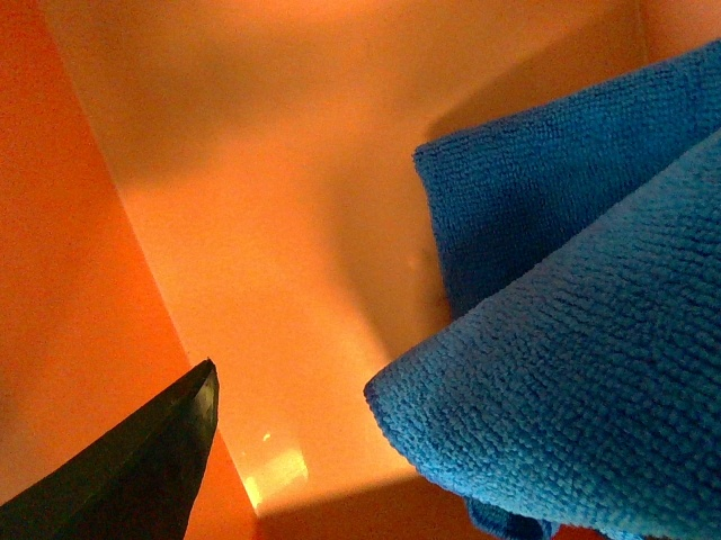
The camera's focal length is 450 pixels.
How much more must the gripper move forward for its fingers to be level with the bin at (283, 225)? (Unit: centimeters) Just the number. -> 9.7
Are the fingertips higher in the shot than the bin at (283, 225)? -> no
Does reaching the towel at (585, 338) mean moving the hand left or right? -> right
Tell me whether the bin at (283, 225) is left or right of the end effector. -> left
